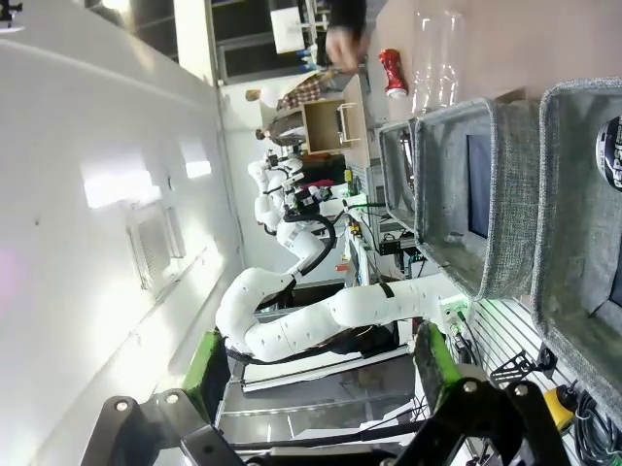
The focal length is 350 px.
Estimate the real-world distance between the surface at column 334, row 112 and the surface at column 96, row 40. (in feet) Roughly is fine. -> About 7 feet
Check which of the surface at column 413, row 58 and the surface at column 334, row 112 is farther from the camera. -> The surface at column 334, row 112
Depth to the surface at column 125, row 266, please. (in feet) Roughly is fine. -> About 8 feet
